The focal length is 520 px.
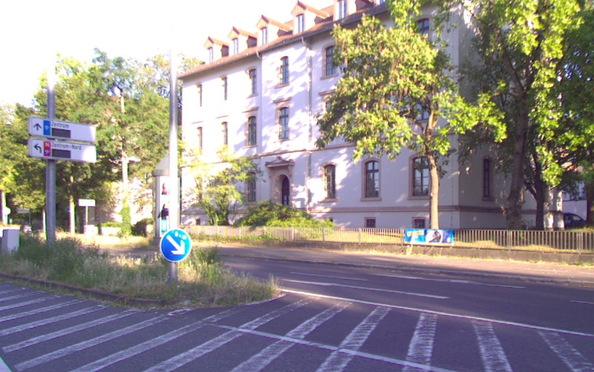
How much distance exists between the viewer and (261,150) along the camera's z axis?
38.6 metres

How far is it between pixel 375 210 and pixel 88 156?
62.2ft

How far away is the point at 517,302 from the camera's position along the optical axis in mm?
9526

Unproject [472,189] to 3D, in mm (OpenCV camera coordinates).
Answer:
(9764, 220, 28433)

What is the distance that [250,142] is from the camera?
134 feet

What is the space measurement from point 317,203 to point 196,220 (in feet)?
45.6

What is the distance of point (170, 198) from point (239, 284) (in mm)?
20853

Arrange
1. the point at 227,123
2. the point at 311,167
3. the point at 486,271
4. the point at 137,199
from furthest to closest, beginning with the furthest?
the point at 137,199, the point at 227,123, the point at 311,167, the point at 486,271

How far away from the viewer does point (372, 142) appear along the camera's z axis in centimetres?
2050

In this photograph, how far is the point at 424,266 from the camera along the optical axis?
1780 centimetres

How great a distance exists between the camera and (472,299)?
9.94 meters

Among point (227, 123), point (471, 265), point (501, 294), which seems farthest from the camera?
point (227, 123)

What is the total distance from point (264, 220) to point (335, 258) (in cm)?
929

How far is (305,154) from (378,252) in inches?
508

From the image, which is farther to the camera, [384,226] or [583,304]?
[384,226]

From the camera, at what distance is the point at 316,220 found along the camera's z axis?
34456 millimetres

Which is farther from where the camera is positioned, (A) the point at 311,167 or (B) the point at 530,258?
(A) the point at 311,167

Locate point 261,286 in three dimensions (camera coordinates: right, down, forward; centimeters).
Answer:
(-65, 186, 985)

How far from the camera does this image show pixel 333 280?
13.8 meters

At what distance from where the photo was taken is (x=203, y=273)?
10152 mm

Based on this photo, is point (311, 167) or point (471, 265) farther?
point (311, 167)

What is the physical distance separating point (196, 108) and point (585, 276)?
36.6 metres

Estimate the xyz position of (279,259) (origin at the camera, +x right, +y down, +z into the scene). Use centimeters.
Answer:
(-71, 308, 2255)
